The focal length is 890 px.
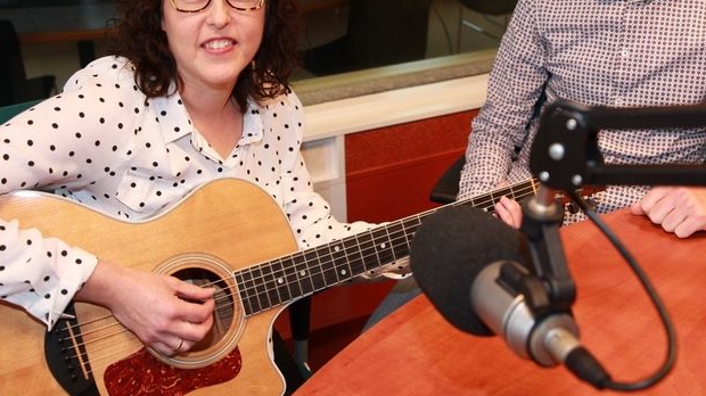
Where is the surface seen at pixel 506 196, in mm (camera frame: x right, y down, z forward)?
(257, -3, 1489)

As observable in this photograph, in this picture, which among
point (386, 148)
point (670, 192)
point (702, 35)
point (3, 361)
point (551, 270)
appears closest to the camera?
point (551, 270)

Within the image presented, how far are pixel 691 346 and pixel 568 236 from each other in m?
0.28

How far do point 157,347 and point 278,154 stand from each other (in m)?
0.45

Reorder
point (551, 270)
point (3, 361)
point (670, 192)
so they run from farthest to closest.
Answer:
point (670, 192) > point (3, 361) > point (551, 270)

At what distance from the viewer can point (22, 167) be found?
4.04 ft

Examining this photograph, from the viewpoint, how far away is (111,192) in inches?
54.6

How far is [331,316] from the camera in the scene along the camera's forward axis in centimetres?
238

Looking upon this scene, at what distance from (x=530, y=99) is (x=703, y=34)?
1.20 feet

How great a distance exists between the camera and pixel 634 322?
1.06 meters

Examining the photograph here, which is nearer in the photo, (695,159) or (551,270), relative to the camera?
(551,270)

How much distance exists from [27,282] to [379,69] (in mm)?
1664

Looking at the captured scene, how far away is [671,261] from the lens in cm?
119

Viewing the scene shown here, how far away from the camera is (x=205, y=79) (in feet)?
4.46

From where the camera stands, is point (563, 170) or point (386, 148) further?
point (386, 148)

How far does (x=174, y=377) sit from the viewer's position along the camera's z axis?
1.24 metres

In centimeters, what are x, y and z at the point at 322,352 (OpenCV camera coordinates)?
(-8, 40, 235)

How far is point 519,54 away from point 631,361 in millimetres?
912

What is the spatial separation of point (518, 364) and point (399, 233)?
417mm

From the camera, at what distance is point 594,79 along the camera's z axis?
1.68 meters

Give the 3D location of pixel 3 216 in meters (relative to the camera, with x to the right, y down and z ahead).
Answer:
(-0.46, 0.02, 1.20)

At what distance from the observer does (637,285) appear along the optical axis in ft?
3.73

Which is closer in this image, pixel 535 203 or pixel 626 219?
pixel 535 203
